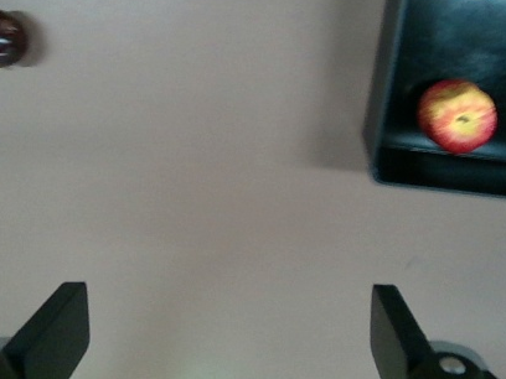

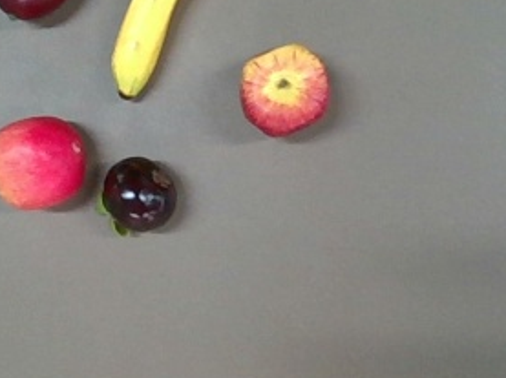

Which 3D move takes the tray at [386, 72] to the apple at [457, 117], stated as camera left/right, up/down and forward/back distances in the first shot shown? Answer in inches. right: 3.1in, down: 1.5in, forward: 1.4in
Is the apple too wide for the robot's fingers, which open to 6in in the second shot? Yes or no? no
